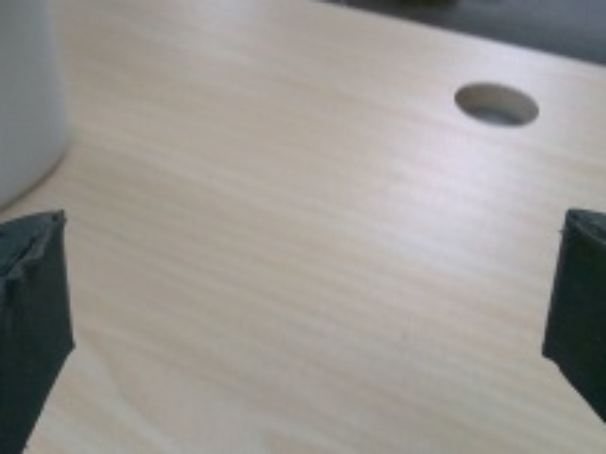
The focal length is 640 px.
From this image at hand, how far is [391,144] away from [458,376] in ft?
0.484

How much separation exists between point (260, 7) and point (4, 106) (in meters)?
0.257

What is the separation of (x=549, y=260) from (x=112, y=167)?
0.724ft

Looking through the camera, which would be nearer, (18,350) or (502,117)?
(18,350)

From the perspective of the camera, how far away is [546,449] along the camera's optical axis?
23.7cm

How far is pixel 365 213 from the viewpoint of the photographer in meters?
0.317

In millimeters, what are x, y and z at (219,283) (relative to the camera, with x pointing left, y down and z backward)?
(37, 25, -278)

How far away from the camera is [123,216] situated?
0.303 m

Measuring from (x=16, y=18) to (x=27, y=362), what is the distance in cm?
21.6

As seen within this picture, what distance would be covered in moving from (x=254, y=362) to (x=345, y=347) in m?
0.037

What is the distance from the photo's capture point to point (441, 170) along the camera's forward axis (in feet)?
1.137

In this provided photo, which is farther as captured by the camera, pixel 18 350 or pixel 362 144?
pixel 362 144

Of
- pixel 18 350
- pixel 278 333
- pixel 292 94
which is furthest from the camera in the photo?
pixel 292 94

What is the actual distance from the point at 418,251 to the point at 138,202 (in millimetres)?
137

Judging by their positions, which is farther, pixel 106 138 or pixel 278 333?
pixel 106 138

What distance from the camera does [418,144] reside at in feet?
1.187

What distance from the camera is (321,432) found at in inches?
9.19

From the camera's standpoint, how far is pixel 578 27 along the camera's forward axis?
1862 millimetres

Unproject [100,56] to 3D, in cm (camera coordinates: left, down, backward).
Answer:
(13.5, -11.3, -40.6)

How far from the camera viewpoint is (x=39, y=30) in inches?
10.51

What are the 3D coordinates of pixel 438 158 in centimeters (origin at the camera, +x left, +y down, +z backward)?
(-7.3, -3.8, -35.3)

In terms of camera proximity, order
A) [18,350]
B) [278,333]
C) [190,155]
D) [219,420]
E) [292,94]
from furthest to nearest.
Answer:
[292,94] > [190,155] > [278,333] > [219,420] > [18,350]

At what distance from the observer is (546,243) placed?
0.313 metres
